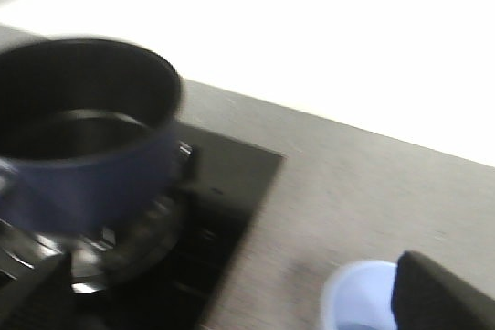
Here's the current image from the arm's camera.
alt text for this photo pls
A blurry view of a dark blue pot on a stove, with a light blue round container nearby.
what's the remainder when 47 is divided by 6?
The remainder is 5.
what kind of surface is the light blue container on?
It's on a grey countertop.
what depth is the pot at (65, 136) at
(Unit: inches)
Roughly 15.8 inches.
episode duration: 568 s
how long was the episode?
The episode lasted 568 s.
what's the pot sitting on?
a stove burner
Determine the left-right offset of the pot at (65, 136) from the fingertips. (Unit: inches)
Left 6.0 inches.
